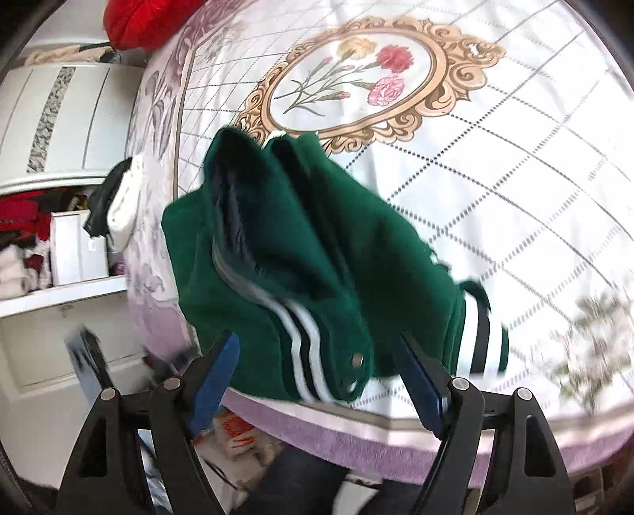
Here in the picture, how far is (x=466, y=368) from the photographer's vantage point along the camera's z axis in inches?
6.80

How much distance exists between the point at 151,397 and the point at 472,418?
4.02 inches

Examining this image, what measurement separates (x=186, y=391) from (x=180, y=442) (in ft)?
0.076

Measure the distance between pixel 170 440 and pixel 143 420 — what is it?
0.021 m

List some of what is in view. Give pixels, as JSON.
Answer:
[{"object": "red garment", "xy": [143, 20]}, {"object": "gold floral medallion", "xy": [356, 79]}, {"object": "dark green jacket", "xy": [300, 253]}, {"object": "white quilted cover", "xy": [515, 166]}]

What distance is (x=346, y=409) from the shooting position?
25.2cm

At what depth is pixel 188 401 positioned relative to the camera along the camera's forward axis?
63 mm

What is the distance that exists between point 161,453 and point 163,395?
0.025 m

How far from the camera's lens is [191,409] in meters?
0.061

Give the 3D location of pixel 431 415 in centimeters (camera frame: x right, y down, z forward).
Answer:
(4.0, 5.0, 6.7)

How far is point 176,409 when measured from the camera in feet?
0.191

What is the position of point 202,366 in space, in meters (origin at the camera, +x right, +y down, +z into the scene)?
(-0.043, 0.036, 0.080)

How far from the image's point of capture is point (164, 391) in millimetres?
63

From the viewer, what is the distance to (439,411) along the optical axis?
0.208 feet

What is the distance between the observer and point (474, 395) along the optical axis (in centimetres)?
6.2
